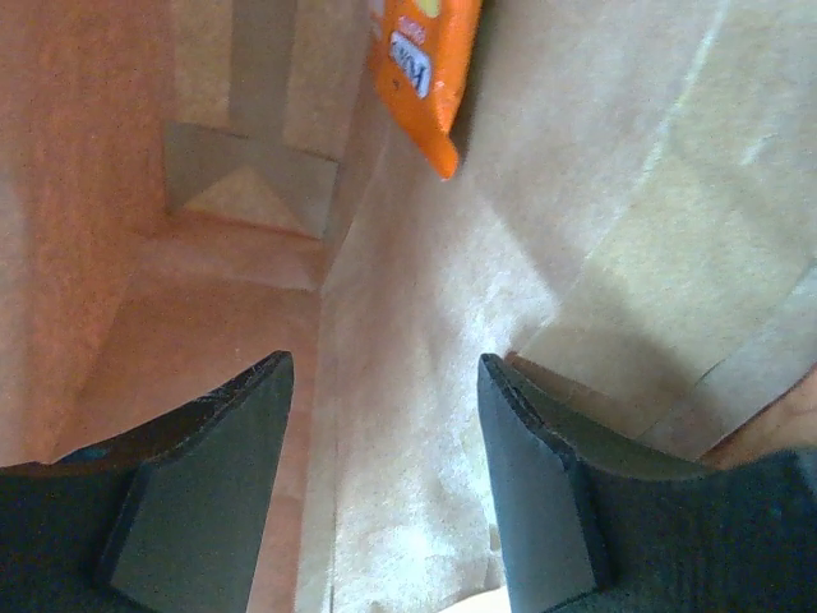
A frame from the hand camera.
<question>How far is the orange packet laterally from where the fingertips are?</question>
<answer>right: 1.2 cm</answer>
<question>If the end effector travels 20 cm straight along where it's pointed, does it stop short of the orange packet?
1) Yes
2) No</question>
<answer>2) No</answer>
